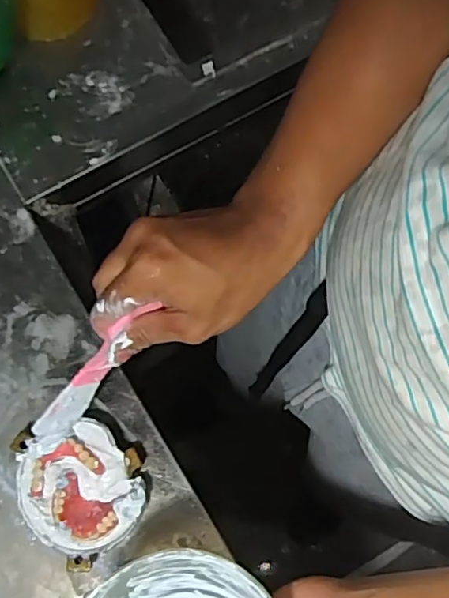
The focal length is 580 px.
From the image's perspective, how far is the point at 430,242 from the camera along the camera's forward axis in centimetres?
31.4

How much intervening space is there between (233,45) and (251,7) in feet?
0.227

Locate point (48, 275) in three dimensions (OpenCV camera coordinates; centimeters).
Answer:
(-15.8, -1.7, 51.9)

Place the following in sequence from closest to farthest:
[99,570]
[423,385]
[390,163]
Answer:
[423,385] < [390,163] < [99,570]

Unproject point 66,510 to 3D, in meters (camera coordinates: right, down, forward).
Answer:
(-0.123, 0.165, 0.420)

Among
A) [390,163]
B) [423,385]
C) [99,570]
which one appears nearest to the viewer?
[423,385]

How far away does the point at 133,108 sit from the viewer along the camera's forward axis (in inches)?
23.01

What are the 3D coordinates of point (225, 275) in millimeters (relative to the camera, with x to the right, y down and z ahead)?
(0, -11, 359)

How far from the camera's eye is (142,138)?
573 millimetres

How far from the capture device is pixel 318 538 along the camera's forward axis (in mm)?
1234

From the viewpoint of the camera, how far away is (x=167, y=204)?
1102 millimetres

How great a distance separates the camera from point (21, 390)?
1.581 feet

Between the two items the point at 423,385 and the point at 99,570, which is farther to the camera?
the point at 99,570

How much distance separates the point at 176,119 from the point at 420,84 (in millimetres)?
260

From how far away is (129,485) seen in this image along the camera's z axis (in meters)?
0.431

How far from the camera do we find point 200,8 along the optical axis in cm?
96.8

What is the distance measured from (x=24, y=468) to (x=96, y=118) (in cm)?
33.1

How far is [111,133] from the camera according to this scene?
57.3cm

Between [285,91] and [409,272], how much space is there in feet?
1.226

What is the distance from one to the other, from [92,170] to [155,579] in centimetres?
37.4

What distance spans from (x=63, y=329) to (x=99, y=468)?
13.0 cm
